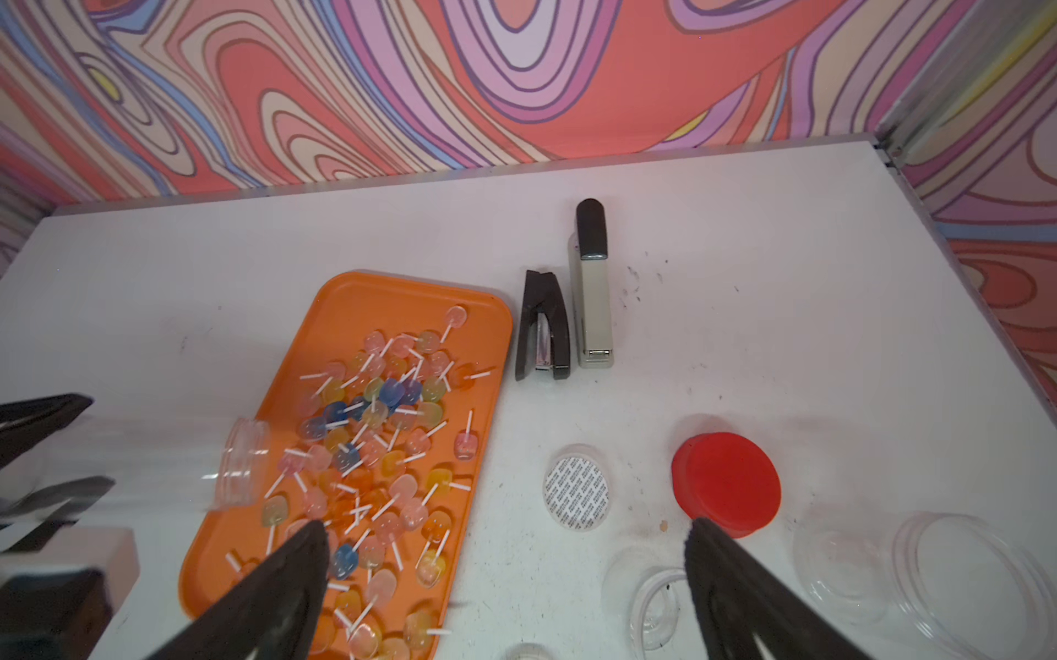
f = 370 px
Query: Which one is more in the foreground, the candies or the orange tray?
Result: candies
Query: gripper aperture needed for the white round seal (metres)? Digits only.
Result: 0.054
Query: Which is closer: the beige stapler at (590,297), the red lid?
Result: red lid
